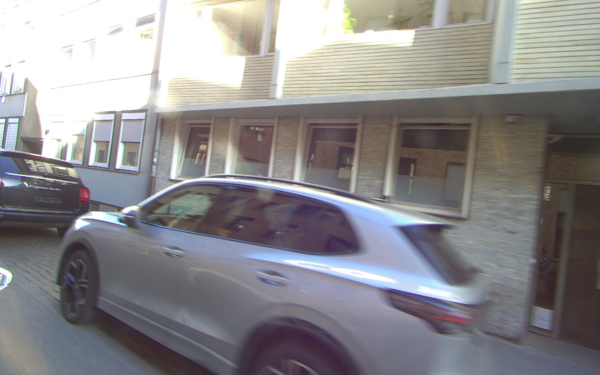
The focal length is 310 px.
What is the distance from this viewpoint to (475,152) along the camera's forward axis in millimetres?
4625

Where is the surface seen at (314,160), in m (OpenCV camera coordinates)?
(0.27, -0.71, 6.45)

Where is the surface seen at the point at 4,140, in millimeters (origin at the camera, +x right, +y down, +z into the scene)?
(-13382, -2415, 13895)

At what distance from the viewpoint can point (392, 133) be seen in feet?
17.1

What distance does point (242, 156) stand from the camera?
7.27m

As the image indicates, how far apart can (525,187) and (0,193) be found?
839cm

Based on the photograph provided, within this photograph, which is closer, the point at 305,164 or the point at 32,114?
the point at 305,164

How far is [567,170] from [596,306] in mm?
5894

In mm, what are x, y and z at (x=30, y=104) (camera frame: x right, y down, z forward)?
(-11530, -3727, 13118)

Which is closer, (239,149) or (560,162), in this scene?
(239,149)

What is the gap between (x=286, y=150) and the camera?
6.20 m

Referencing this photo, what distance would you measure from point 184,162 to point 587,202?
8.12 metres

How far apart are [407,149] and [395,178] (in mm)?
3889

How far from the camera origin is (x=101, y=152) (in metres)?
9.68

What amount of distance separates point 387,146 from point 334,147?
2.83 metres

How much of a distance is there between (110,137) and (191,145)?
3109mm

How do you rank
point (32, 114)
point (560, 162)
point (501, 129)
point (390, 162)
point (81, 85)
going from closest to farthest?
1. point (501, 129)
2. point (390, 162)
3. point (560, 162)
4. point (81, 85)
5. point (32, 114)

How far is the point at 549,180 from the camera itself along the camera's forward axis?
4834mm

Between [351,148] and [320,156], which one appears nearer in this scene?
[320,156]

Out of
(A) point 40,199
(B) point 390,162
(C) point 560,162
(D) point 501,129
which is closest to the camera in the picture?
(D) point 501,129

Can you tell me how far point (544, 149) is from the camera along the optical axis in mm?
4238

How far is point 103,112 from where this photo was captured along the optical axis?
966 centimetres

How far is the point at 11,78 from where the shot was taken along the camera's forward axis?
14.0m
